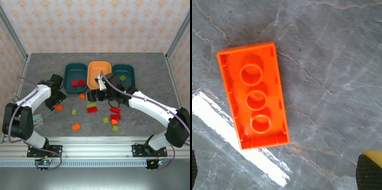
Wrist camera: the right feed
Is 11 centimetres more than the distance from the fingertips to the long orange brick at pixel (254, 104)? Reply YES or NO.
YES
